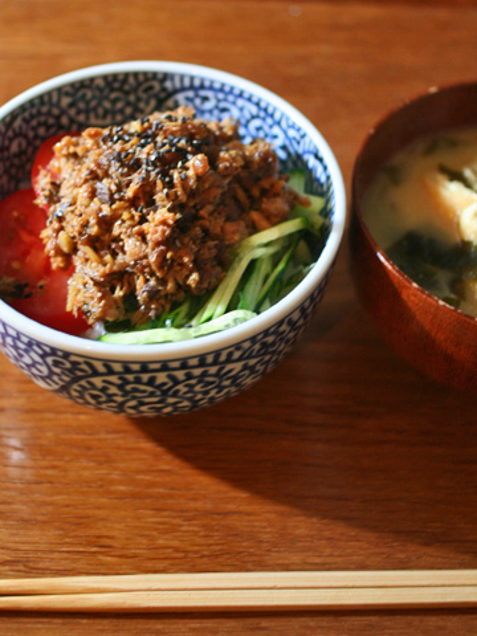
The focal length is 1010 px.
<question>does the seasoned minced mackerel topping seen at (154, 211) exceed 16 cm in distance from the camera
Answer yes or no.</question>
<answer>yes</answer>
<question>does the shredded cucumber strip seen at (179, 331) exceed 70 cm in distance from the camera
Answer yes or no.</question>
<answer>no</answer>
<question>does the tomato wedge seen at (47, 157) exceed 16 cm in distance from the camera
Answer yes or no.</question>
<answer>yes</answer>
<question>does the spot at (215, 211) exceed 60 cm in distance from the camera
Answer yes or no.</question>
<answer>no</answer>
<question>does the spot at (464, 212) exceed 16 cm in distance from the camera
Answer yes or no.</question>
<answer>yes</answer>
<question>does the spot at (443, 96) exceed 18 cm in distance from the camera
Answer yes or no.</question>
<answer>yes</answer>
